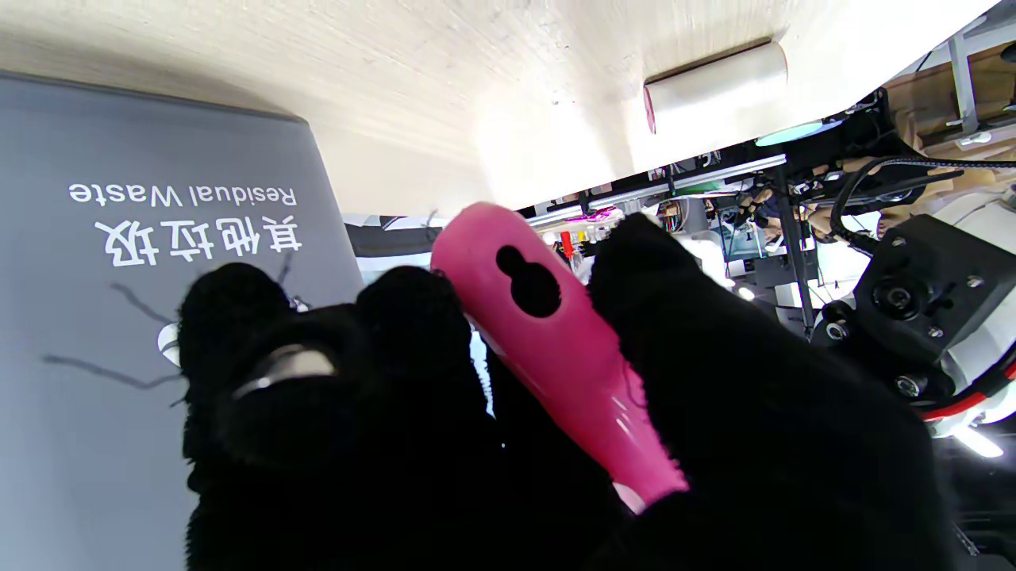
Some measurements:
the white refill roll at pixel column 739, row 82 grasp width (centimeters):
4.3
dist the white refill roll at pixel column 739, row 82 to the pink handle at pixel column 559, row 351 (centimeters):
37.7
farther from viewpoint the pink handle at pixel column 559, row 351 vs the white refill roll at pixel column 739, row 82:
white refill roll
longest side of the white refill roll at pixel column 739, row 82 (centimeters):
11.8
